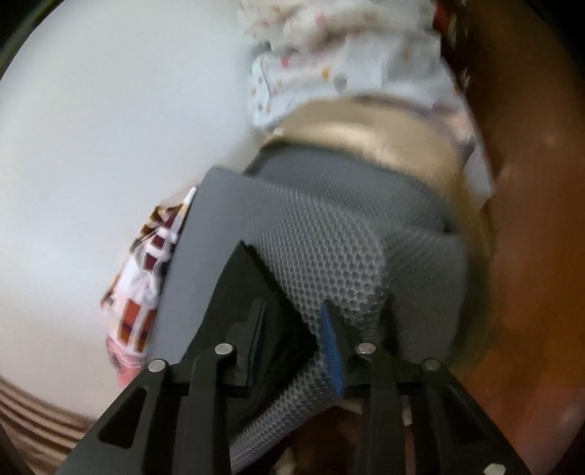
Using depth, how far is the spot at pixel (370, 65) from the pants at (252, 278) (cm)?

Roughly 35.9 cm in a straight line.

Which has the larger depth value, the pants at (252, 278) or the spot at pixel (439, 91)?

The spot at pixel (439, 91).

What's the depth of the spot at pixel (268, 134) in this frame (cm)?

It's about 60.1 cm away.

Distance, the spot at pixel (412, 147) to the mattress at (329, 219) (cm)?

The distance is about 16.3 cm.

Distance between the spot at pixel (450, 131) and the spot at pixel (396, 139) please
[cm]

Just about 9.2 cm.

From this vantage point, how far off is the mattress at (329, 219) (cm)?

14.9 cm, roughly.

